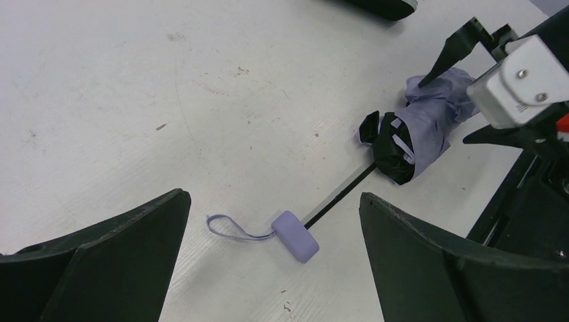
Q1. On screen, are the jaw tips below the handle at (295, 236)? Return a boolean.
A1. False

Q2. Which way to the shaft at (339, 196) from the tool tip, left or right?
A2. right

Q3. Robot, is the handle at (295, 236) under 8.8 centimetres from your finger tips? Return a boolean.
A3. False

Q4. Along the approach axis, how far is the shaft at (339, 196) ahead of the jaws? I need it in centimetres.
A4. 10.9

